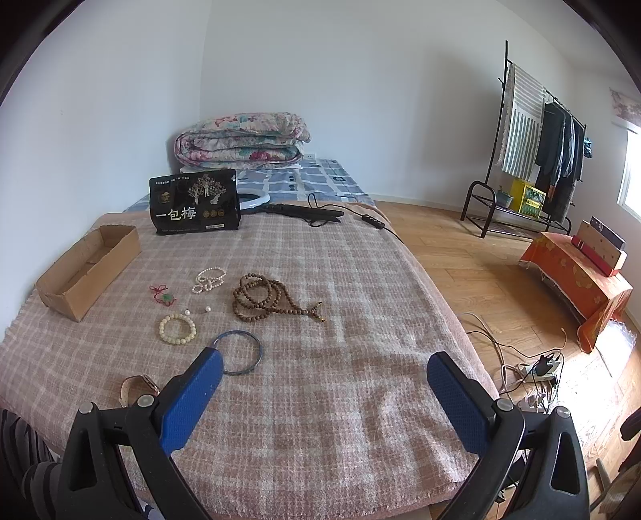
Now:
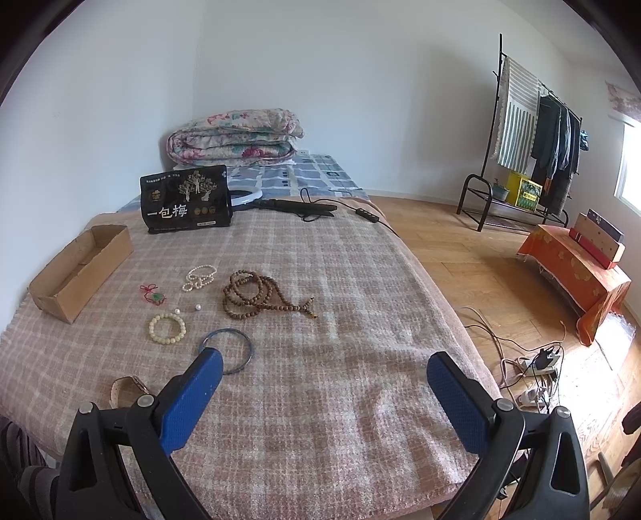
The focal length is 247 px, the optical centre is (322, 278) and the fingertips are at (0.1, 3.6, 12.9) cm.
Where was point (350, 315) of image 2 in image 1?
[357, 319]
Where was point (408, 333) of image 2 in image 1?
[411, 338]
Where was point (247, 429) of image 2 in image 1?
[257, 427]
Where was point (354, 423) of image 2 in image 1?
[360, 423]
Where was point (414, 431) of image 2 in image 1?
[416, 431]
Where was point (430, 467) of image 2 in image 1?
[431, 465]
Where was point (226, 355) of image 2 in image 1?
[236, 356]
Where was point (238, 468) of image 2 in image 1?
[247, 465]
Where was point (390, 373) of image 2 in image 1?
[394, 376]
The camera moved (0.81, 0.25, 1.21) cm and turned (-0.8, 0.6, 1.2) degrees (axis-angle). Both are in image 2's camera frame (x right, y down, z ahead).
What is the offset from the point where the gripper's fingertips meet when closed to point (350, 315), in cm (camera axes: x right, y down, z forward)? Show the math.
In image 1: (357, 319)
Lens distortion: small
Corrected for the turn = (357, 319) rotated by (0.8, -0.6, -1.2) degrees = (355, 315)
Parallax in x = 355 - 350 = 5 px, too small to triangulate
Estimated depth ≈ 35.2 cm
Right of the camera = (x - centre x) · depth / focal length = (350 - 322) · 35.2 / 247 = 4.0 cm
Down from the camera = (y - centre y) · depth / focal length = (315 - 278) · 35.2 / 247 = 5.3 cm
Offset = (right, down, depth) - fingertips = (4.0, 5.3, 35.2) - (0.1, 3.6, 12.9) = (3.9, 1.7, 22.3) cm
Between the fingers? no
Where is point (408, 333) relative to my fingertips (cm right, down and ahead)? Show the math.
In image 1: (411, 338)
Lens distortion: small
Corrected for the turn = (411, 338) rotated by (0.8, -0.6, -1.2) degrees = (409, 332)
Parallax in x = 409 - 408 = 1 px, too small to triangulate
Estimated depth ≈ 33.2 cm
Right of the camera ≈ 12.2 cm
Down from the camera ≈ 7.9 cm
Offset = (right, down, depth) - fingertips = (12.2, 7.9, 33.2) - (0.1, 3.6, 12.9) = (12.1, 4.3, 20.3) cm
Between the fingers? no
